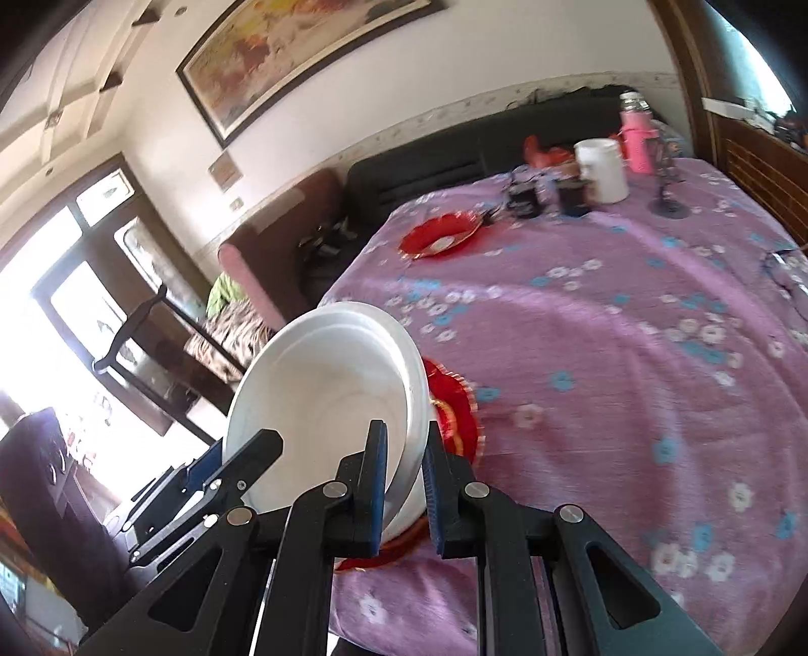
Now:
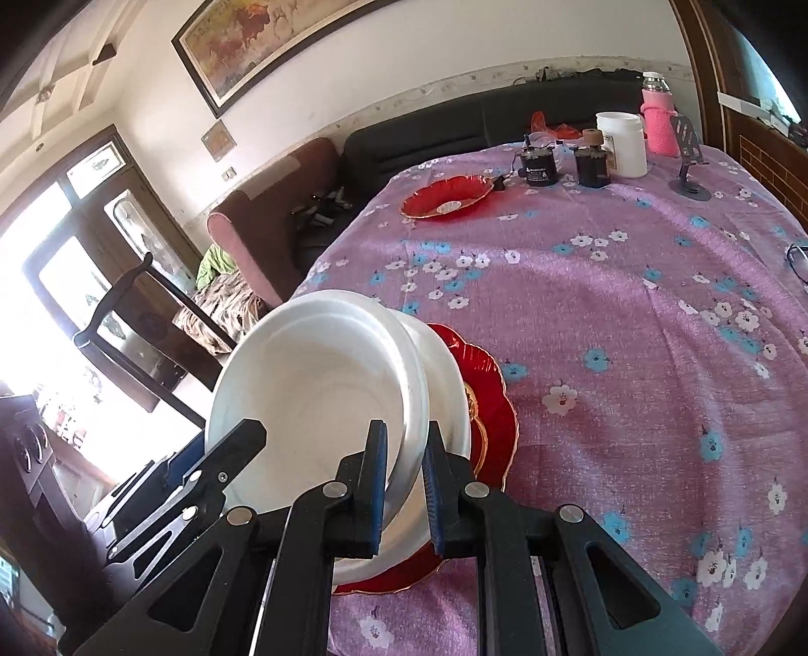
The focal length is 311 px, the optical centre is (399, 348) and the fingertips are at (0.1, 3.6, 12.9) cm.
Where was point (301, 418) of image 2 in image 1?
[315, 433]
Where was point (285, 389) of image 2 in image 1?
[299, 401]
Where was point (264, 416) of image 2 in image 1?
[281, 426]
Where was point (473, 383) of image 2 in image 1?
[453, 403]
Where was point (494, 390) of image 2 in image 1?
[467, 410]
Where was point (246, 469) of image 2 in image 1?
[263, 477]
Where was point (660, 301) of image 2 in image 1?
[623, 324]
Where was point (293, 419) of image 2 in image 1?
[309, 434]
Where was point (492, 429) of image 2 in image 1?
[467, 441]
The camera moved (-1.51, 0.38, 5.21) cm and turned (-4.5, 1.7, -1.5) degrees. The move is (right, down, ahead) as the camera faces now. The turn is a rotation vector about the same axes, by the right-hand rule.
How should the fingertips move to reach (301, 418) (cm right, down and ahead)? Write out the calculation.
Match in image 1: (315, 433)
Lens distortion: too large to triangulate
Depth by eye ≈ 18.0 cm
Right of the camera ≈ -6.0 cm
Down from the camera ≈ 4.3 cm
Offset = (right, down, depth) − fingertips = (-6.0, 4.3, 18.0) − (0.1, 3.6, 12.9) = (-6.1, 0.7, 5.1) cm
Is that point where the fingertips would close? no
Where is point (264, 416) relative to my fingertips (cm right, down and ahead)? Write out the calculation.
Match in image 1: (281, 426)
Lens distortion: too large to triangulate
Depth by eye ≈ 17.5 cm
Right of the camera ≈ -8.2 cm
Down from the camera ≈ 4.1 cm
Offset = (right, down, depth) − fingertips = (-8.2, 4.1, 17.5) − (0.1, 3.6, 12.9) = (-8.3, 0.5, 4.6) cm
Is that point where the fingertips would close? no
